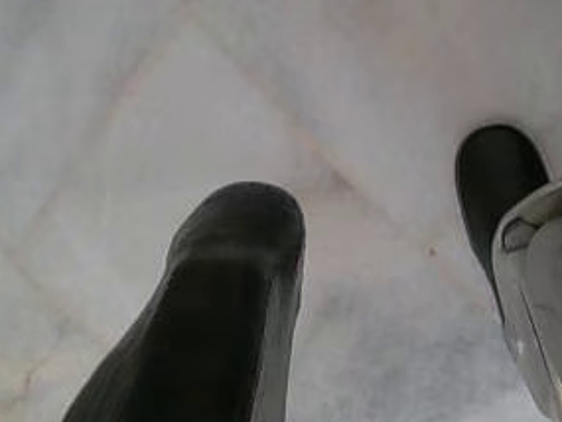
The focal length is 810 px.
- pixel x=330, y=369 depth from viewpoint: 68.1 centimeters
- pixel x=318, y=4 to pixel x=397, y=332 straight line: 27.5 centimeters
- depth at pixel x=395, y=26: 62.5 centimeters
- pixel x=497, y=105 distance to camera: 61.8 centimeters
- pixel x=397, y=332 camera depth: 66.3 centimeters
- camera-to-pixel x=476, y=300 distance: 64.4 centimeters
